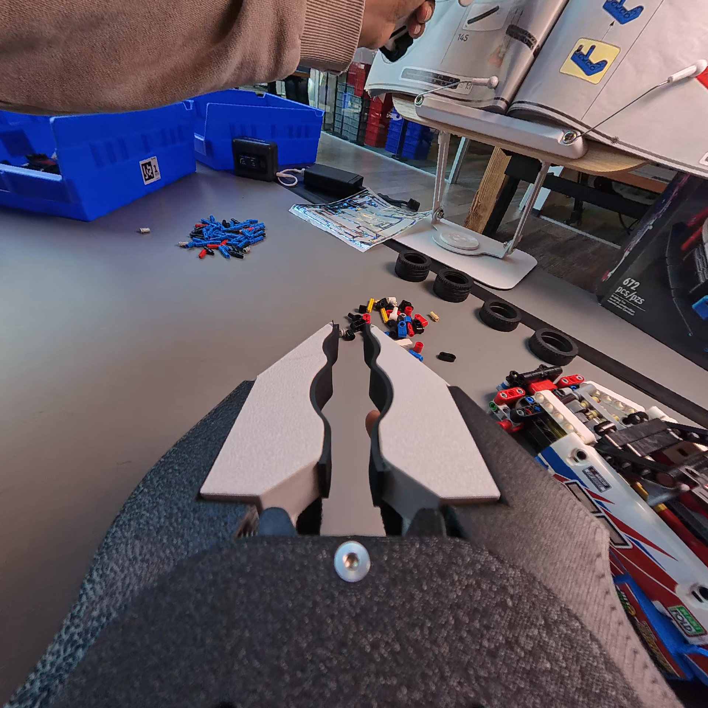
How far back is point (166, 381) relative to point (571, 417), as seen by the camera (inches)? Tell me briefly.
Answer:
1.3 inches behind.
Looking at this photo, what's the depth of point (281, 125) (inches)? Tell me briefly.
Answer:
I'd estimate 23.9 inches.
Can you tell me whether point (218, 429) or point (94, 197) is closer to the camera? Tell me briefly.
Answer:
The closer one is point (218, 429).
